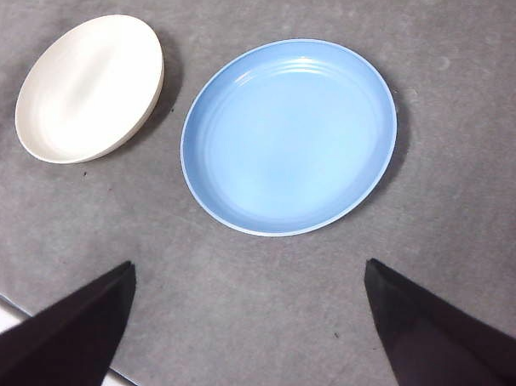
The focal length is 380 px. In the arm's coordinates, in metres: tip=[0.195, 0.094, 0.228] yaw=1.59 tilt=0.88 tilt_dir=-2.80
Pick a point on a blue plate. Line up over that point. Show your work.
Blue plate: at (288, 139)
Where the gripper would land: (341, 329)
Error right in the picture: about -0.033 m
Error up in the picture: about 0.170 m
Picture right, in the arm's axes = (cos(yaw), sin(yaw)) = (cos(1.59), sin(1.59)) = (-0.019, 1.000)
Picture up, in the arm's axes = (-sin(yaw), cos(yaw)) = (-1.000, -0.019)
Move = error right * picture right + error up * picture up = -0.033 * (-0.019, 1.000) + 0.170 * (-1.000, -0.019) = (-0.169, -0.036) m
New position = tip + move = (0.195, 0.094) + (-0.169, -0.036) = (0.026, 0.058) m
Distance to move = sqrt((-0.169)^2 + (-0.036)^2) = 0.173 m
Already lined up (within 0.02 m)? 0.173 >= 0.02, so no
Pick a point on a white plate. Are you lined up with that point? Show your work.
White plate: at (91, 90)
Where the gripper would land: (341, 329)
Error right in the picture: about -0.273 m
Error up in the picture: about 0.276 m
Picture right, in the arm's axes = (cos(yaw), sin(yaw)) = (cos(1.59), sin(1.59)) = (-0.019, 1.000)
Picture up, in the arm's axes = (-sin(yaw), cos(yaw)) = (-1.000, -0.019)
Move = error right * picture right + error up * picture up = -0.273 * (-0.019, 1.000) + 0.276 * (-1.000, -0.019) = (-0.271, -0.278) m
New position = tip + move = (0.195, 0.094) + (-0.271, -0.278) = (-0.076, -0.184) m
Distance to move = sqrt((-0.271)^2 + (-0.278)^2) = 0.388 m
Lined up (within 0.02 m)? 0.388 >= 0.02, so no
